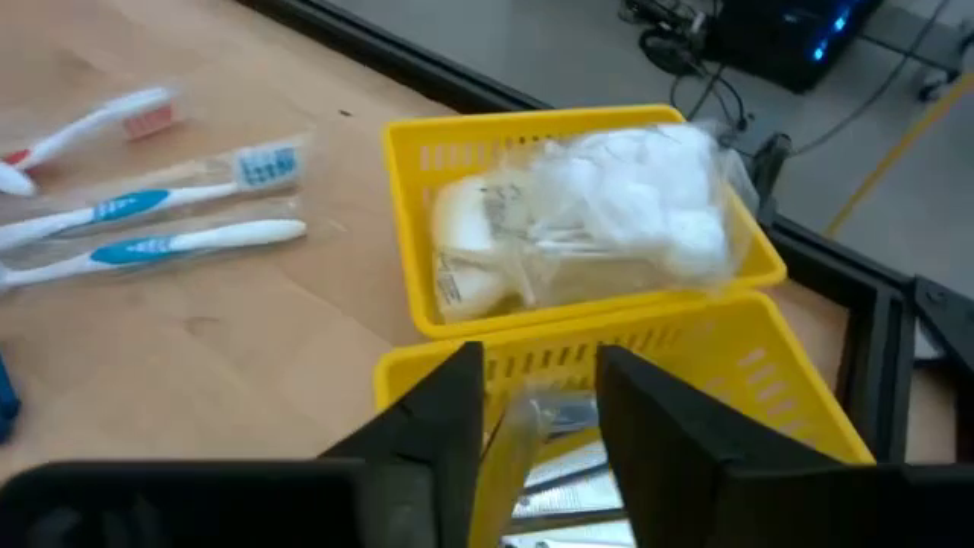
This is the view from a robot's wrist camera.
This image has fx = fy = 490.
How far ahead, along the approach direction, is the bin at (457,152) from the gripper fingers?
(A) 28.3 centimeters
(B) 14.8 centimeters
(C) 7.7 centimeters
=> (B)
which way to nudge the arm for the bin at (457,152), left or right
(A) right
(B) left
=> (B)
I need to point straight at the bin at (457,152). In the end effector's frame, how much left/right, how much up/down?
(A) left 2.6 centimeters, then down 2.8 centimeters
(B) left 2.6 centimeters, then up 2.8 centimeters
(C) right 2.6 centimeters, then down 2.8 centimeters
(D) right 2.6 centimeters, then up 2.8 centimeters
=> (B)
